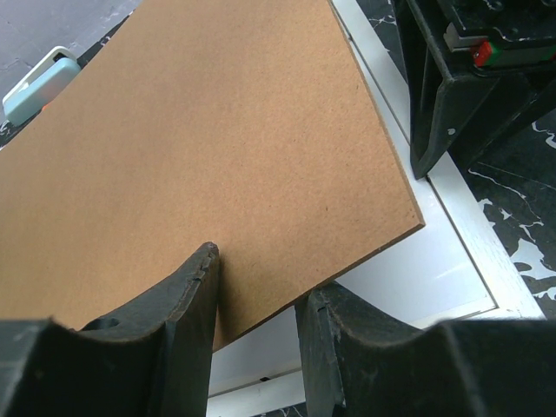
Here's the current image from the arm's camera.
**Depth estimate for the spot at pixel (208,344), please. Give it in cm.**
11.4 centimetres

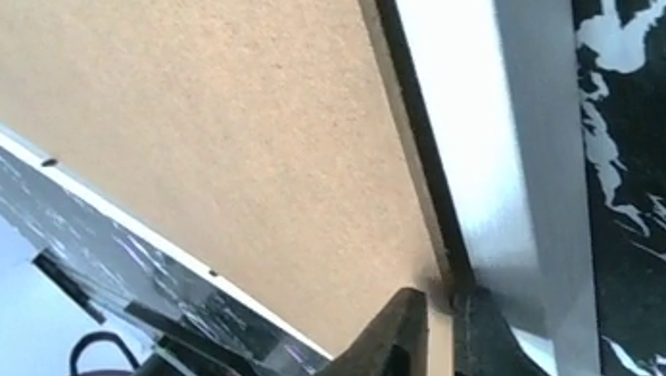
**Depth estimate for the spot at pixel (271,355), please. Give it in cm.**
44.5 centimetres

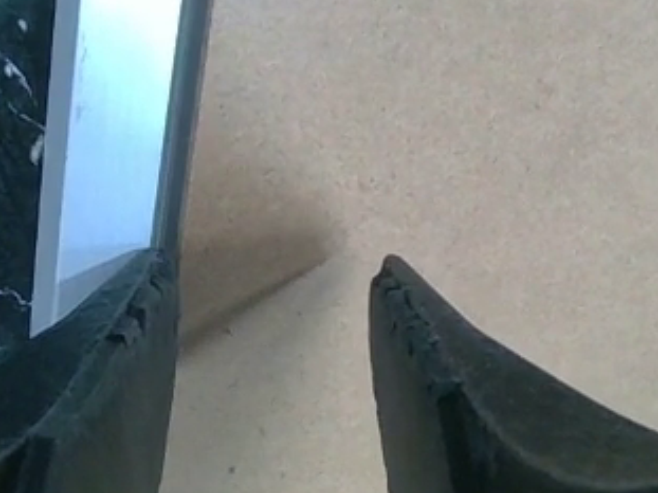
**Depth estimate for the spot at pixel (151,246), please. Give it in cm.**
15.4 centimetres

